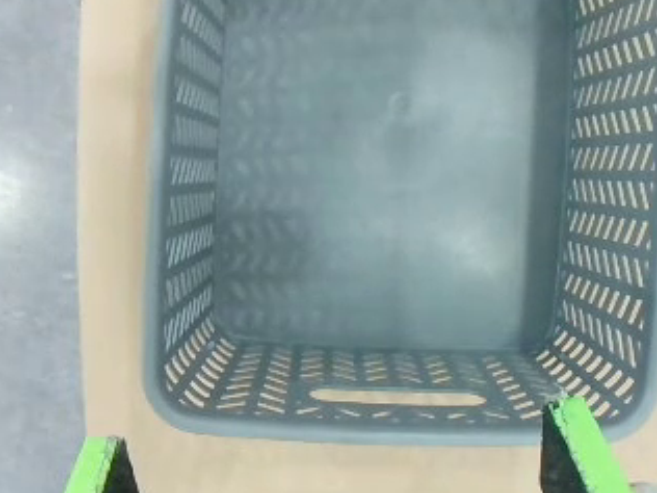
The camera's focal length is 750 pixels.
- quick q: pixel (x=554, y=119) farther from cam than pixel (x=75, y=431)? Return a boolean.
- False
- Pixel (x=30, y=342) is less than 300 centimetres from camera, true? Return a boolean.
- True
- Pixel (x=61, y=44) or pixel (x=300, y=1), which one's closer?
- That would be pixel (x=300, y=1).
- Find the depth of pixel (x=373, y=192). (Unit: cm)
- Looks like 42.0 centimetres.
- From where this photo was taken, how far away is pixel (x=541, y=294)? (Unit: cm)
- Around 42.8 centimetres.
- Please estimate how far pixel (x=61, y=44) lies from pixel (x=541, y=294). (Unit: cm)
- Approximately 110.5 centimetres.
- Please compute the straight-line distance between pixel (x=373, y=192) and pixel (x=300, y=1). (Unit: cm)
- roughly 11.6 centimetres
